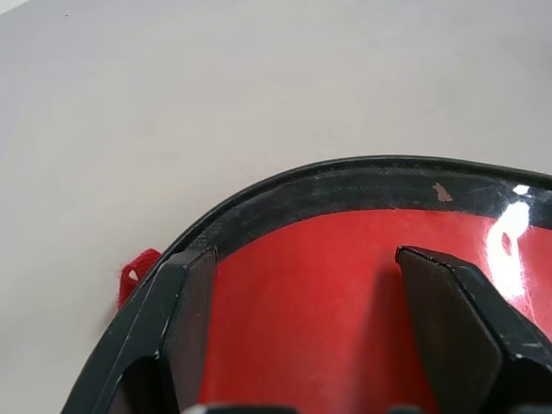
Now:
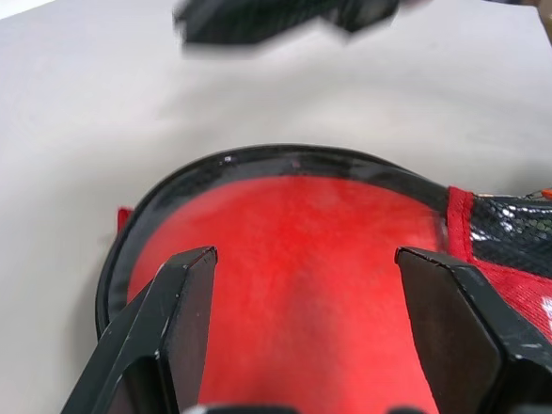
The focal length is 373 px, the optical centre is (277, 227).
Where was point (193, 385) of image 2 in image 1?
on the gripper
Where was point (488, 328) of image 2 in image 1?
on the gripper
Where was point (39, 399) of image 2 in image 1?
out of view
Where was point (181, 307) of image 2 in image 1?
on the gripper
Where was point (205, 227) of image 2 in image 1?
hidden
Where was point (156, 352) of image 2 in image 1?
on the gripper
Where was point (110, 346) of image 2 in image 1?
on the gripper
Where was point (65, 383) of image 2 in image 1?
out of view
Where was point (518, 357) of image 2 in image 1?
on the gripper
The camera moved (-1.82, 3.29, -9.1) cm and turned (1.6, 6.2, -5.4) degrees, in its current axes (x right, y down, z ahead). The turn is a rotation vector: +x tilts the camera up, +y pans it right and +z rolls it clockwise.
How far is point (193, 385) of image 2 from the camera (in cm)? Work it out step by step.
Match in image 1: it moves with the camera, so can't triangulate
Estimated depth ≈ 7.4 cm
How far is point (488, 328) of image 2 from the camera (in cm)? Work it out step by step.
Match in image 1: it moves with the camera, so can't triangulate
Estimated depth ≈ 6.4 cm
